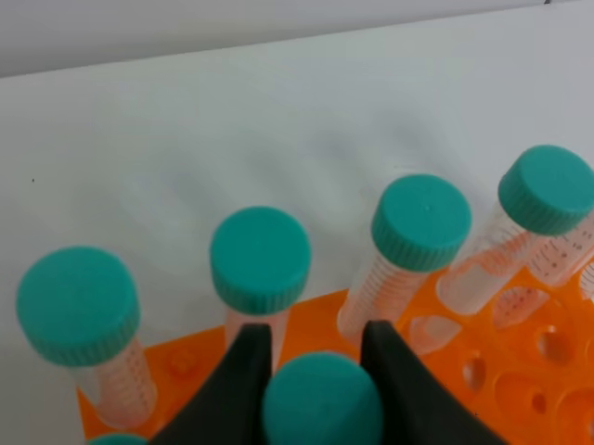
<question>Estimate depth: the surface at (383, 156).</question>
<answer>about 0.297 meters</answer>
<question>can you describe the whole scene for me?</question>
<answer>several clear plastic tubes with teal caps stand in an orange rack on a light grey or white surface. the dark fingers of a gripper reach in from the bottom, around another teal cap. some of the rack's holes on the right are empty.</answer>
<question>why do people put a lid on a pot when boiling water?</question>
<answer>it keeps the heat in so the water boils faster.</answer>
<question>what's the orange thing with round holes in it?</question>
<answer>a tube rack</answer>
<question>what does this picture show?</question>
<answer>a dark gripper is at a capped tube, with more tubes standing in a holder on a pale surface.</answer>
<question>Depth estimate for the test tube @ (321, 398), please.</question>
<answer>about 0.098 meters</answer>
